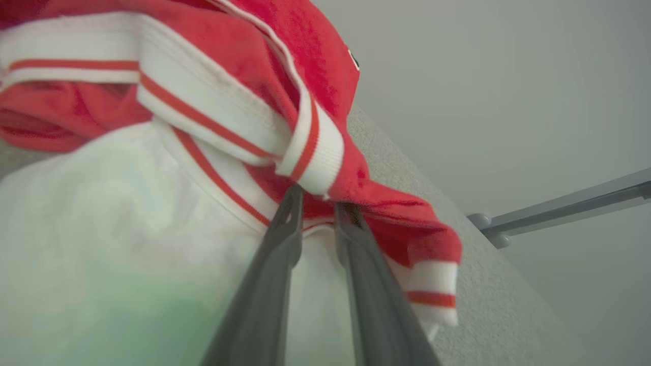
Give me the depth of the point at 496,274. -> 23.3 centimetres.
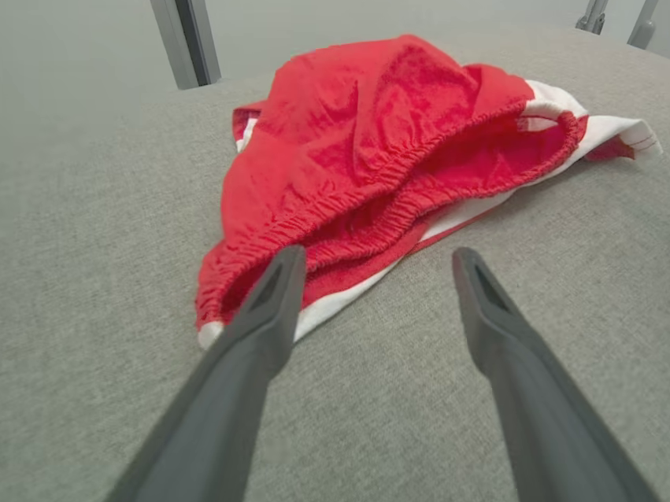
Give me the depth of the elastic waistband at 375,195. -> 16.9 centimetres.
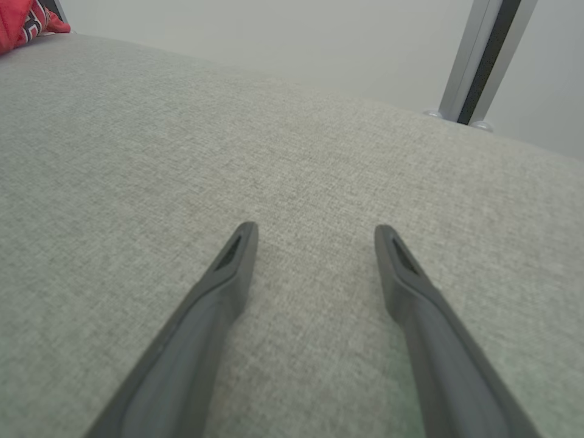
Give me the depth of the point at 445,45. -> 40.0 centimetres.
